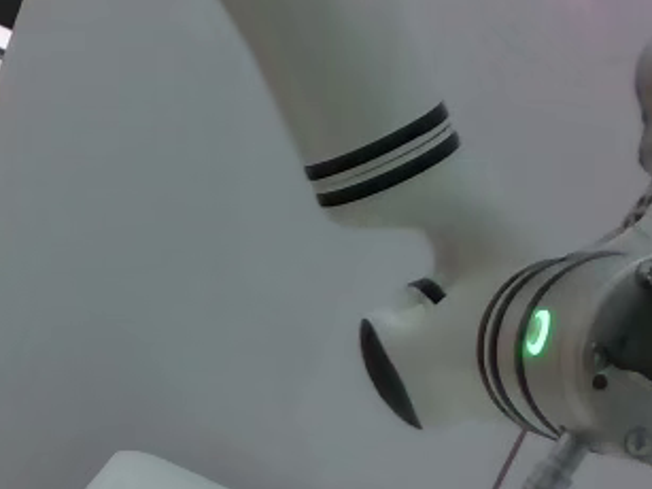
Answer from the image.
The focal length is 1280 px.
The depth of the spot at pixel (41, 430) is 0.826 metres.
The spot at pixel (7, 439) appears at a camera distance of 0.829 metres.
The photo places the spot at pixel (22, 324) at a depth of 0.816 metres.
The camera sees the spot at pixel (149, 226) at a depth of 0.798 metres.
